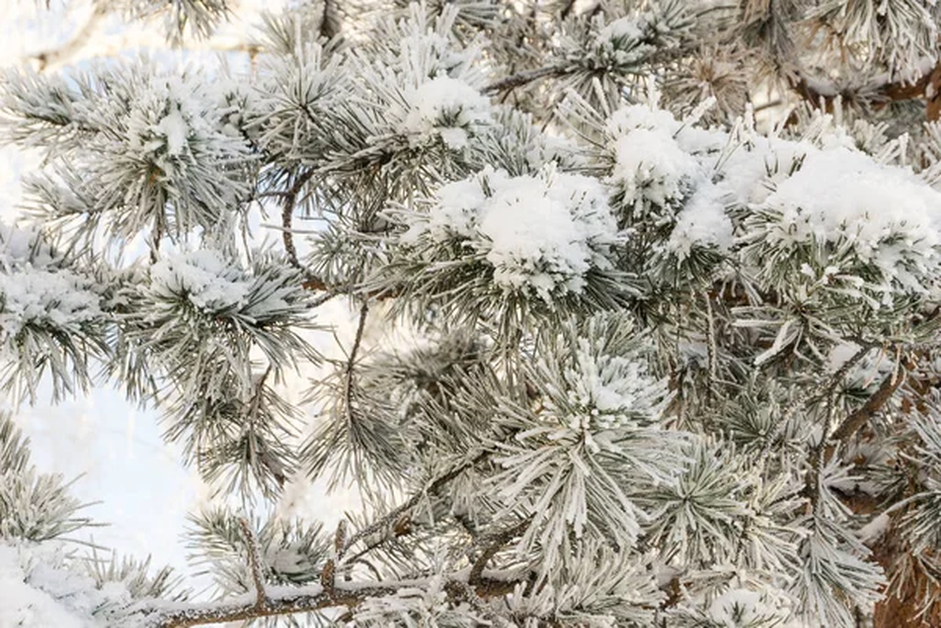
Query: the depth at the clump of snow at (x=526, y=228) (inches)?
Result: 29.2 inches
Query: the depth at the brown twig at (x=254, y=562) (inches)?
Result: 35.2 inches
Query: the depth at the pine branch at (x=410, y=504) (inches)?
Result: 38.6 inches
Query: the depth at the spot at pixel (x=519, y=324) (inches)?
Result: 30.8 inches
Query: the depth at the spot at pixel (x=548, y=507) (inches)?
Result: 29.8 inches
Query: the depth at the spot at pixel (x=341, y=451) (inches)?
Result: 45.0 inches
